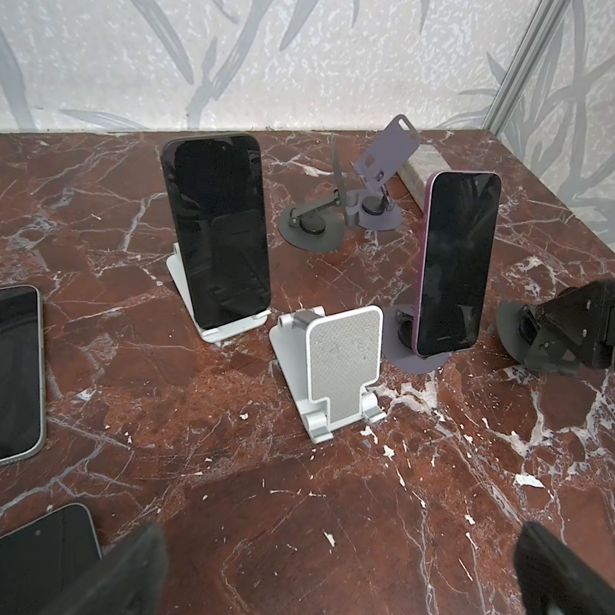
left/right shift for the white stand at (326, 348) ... left by 0.01 meters
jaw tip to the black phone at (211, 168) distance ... 0.25 meters
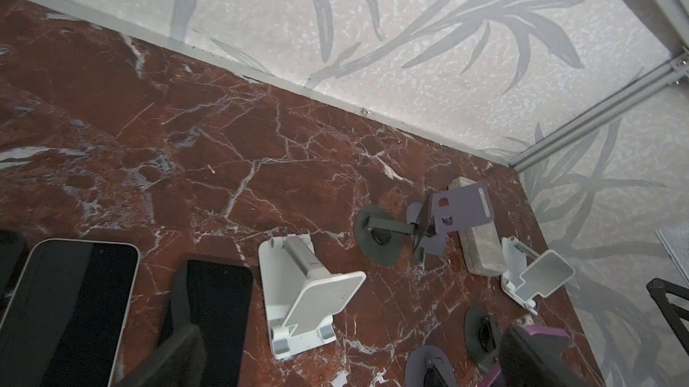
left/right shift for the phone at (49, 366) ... left by 0.21 meters
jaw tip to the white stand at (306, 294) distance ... 0.17 meters
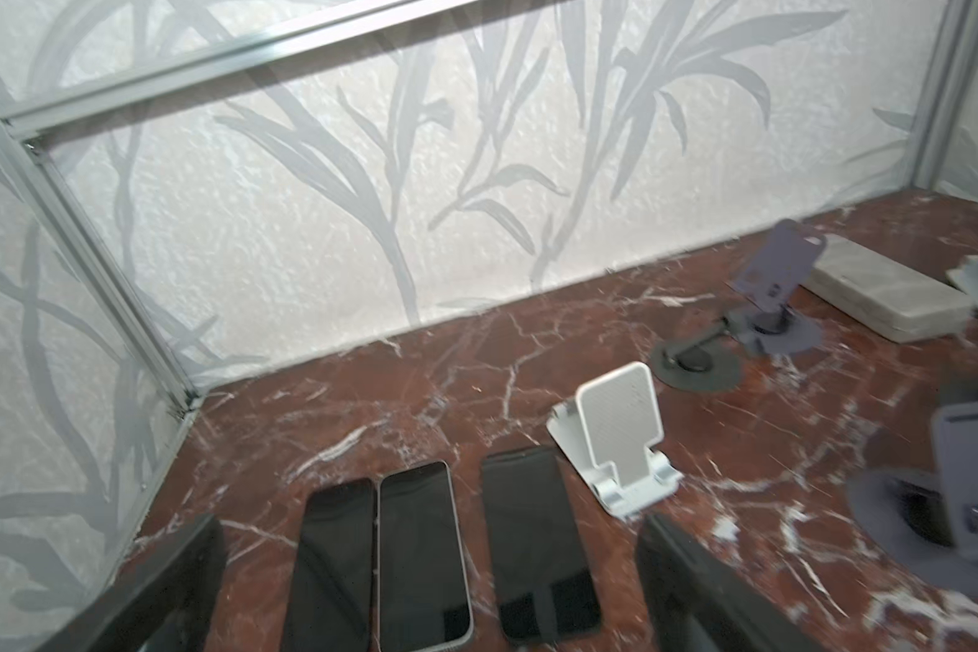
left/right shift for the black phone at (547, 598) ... right by 0.08 meters
